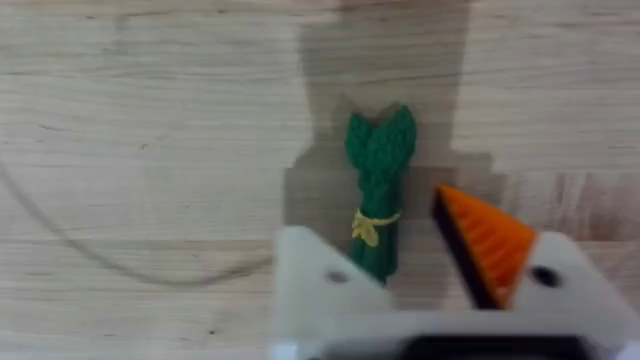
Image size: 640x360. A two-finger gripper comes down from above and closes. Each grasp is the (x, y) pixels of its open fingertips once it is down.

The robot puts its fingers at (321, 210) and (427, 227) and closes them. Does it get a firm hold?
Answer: Yes

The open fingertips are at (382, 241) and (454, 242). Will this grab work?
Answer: No

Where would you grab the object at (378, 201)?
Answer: [[333, 190], [418, 192]]

